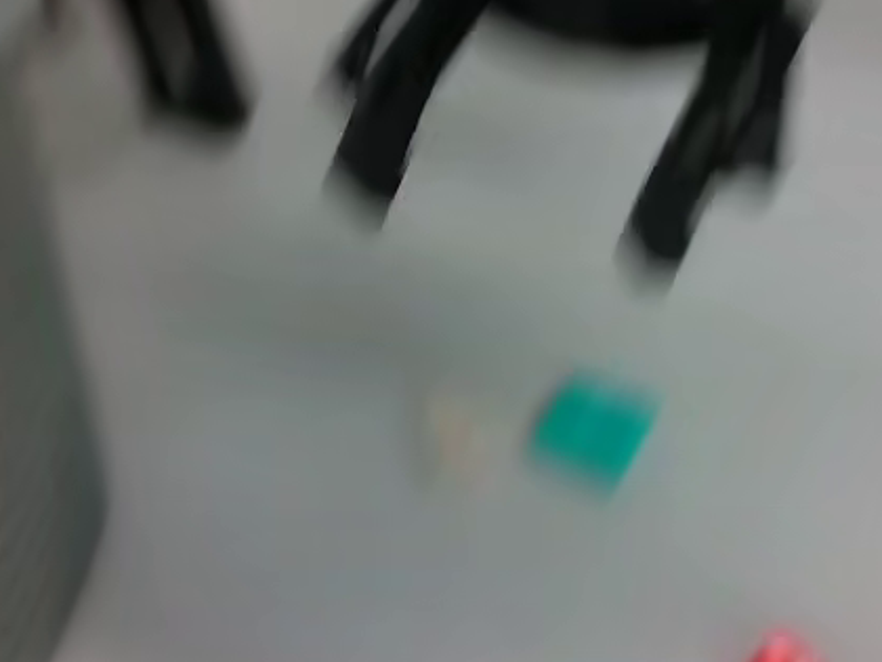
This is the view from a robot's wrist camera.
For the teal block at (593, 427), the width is 3.0 centimeters.
